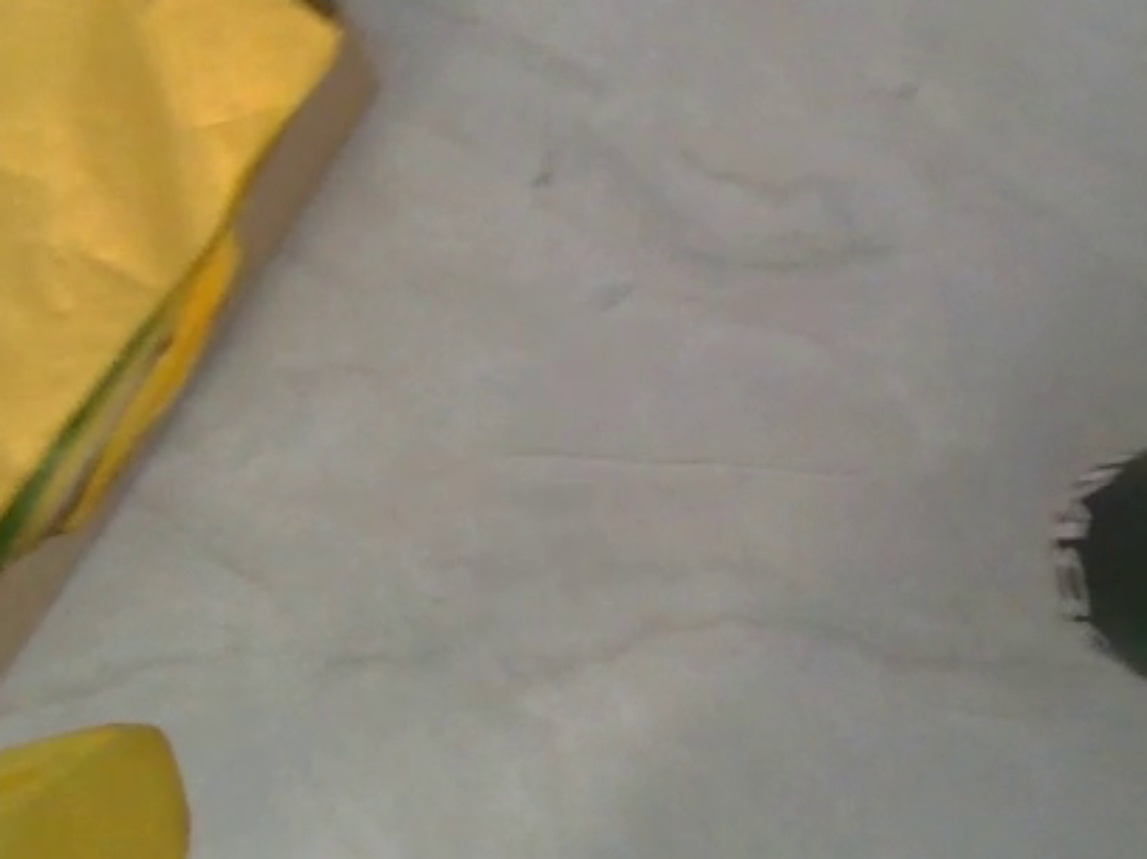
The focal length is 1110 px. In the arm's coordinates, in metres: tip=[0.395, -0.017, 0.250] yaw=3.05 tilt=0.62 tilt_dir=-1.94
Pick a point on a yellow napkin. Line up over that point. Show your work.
Yellow napkin: at (63, 80)
Going straight down, the gripper lands at: (560, 605)
Gap right in the image ~ -0.118 m
Gap up in the image ~ 0.123 m
Image right, in the arm's axes = (cos(yaw), sin(yaw)) = (cos(3.05), sin(3.05)) = (-0.996, 0.091)
Image up, in the arm's axes = (-sin(yaw), cos(yaw)) = (-0.091, -0.996)
Move = gap right * image right + gap up * image up = -0.118 * (-0.996, 0.091) + 0.123 * (-0.091, -0.996) = (0.106, -0.133) m
New position = tip + move = (0.395, -0.017) + (0.106, -0.133) = (0.501, -0.150) m
Distance to move = sqrt(0.106**2 + (-0.133)**2) = 0.170 m
Lined up already (within 0.02 m)? 0.170 >= 0.02, so no
